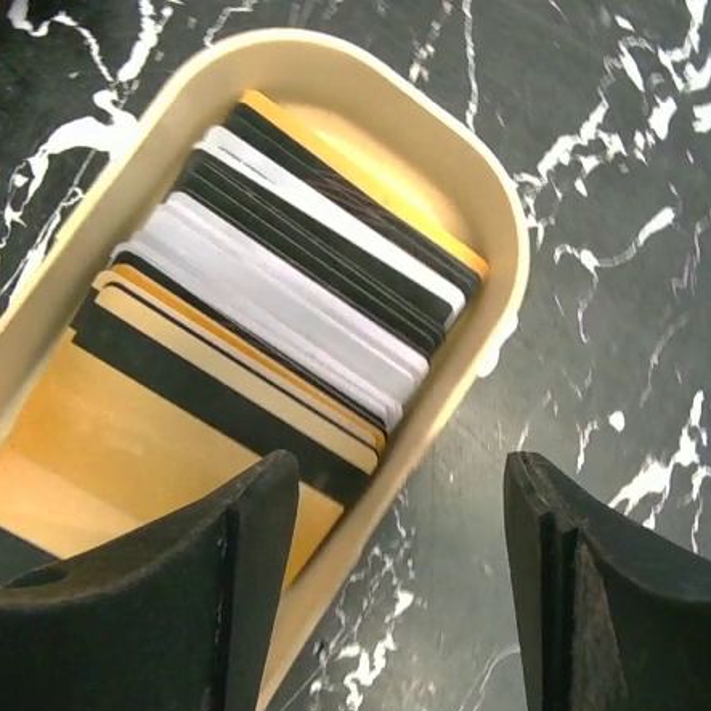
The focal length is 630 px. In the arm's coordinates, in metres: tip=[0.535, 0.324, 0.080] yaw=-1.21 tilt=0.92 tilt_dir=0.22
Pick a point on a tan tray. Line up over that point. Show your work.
Tan tray: pixel (353, 100)
Going straight down, the gripper lands at: (383, 452)
Gap right in the image ≈ -0.008 m
Gap up in the image ≈ 0.099 m
Image right, in the arm's axes = (cos(yaw), sin(yaw)) = (cos(-1.21), sin(-1.21)) = (0.353, -0.936)
Image up, in the arm's axes = (-sin(yaw), cos(yaw)) = (0.936, 0.353)
Move = gap right · image right + gap up · image up = -0.008 · (0.353, -0.936) + 0.099 · (0.936, 0.353) = (0.090, 0.042) m
Goal = tip + move = (0.535, 0.324) + (0.090, 0.042) = (0.625, 0.366) m
Length of the move = √(0.090² + 0.042²) = 0.099 m
Lined up already (within 0.02 m)? 0.099 ≥ 0.02, so no
